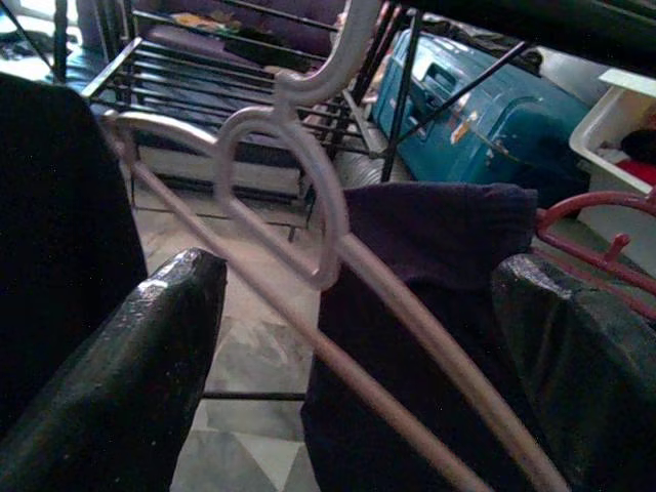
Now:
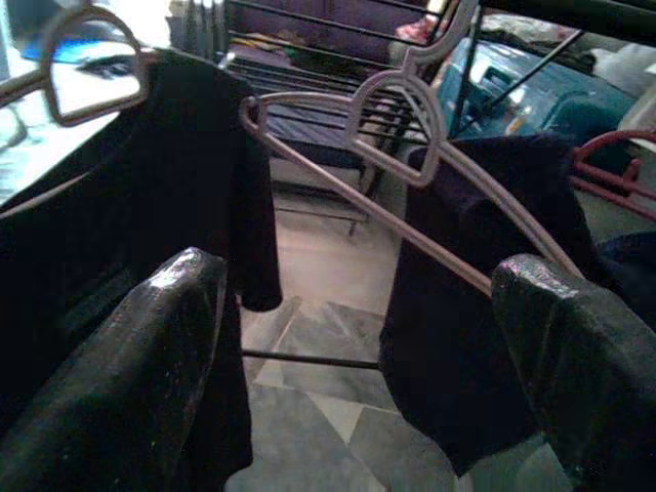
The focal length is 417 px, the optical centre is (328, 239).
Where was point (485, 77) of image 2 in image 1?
[428, 74]
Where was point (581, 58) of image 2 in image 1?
[527, 56]
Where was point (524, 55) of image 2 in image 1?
[468, 51]
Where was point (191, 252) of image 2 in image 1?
on the gripper
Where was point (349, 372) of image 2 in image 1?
[284, 406]
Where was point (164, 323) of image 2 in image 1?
on the gripper
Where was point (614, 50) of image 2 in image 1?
[560, 51]
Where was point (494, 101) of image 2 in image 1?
[438, 104]
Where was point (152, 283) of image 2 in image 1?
on the gripper
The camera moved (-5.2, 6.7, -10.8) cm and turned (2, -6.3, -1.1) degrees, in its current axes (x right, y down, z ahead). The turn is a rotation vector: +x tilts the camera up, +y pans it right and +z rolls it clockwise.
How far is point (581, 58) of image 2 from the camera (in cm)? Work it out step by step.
Same point in image 1: (527, 56)
Lens distortion: small
With the camera's turn undone = (527, 56) rotated by (-2, 6.3, 1.1) degrees = (587, 67)
Shift in y = 67 - 58 = 9 px, too small to triangulate
Depth ~ 106.0 cm
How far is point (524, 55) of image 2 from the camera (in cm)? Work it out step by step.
Same point in image 1: (468, 51)
Lens distortion: small
With the camera's turn undone = (468, 51) rotated by (-2, 6.3, 1.1) degrees = (522, 64)
Shift in y = 64 - 55 = 9 px, too small to triangulate
Depth ~ 99.5 cm
